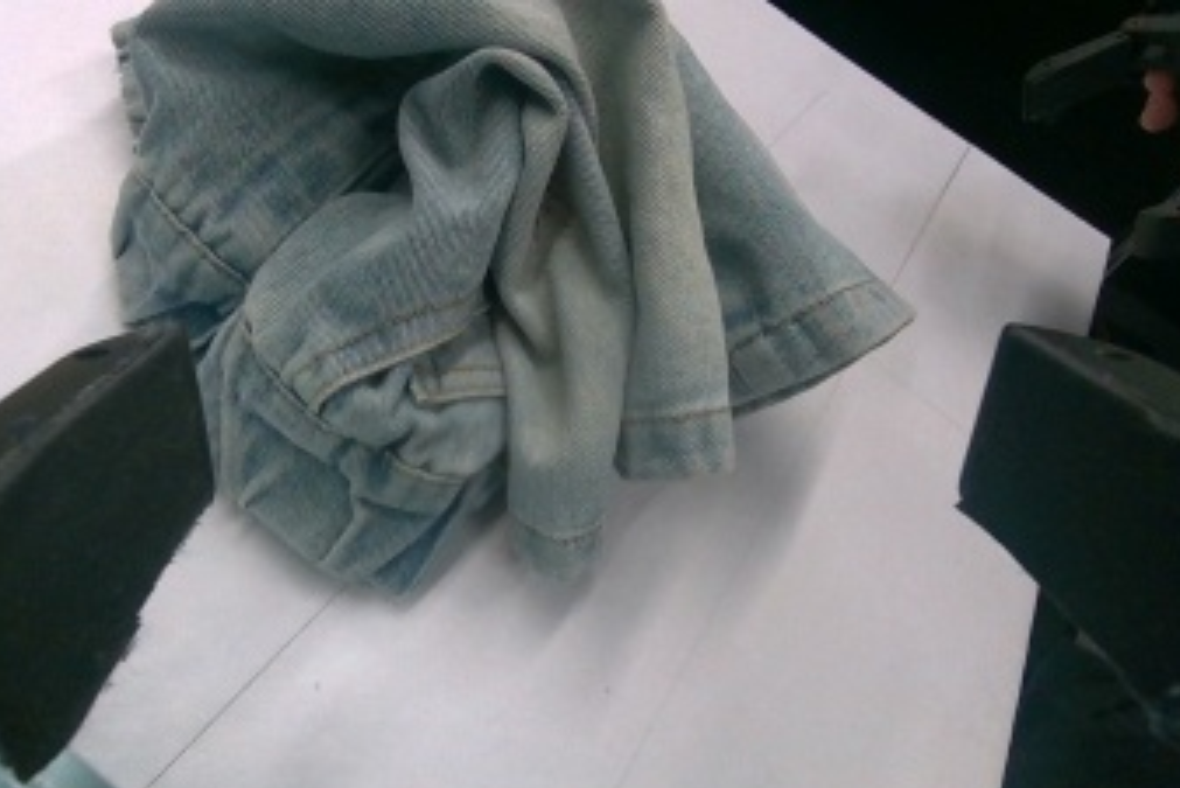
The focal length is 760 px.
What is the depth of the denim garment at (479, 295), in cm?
22.1
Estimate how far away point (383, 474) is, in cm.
18.5
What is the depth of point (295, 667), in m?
0.193
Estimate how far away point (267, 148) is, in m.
0.200
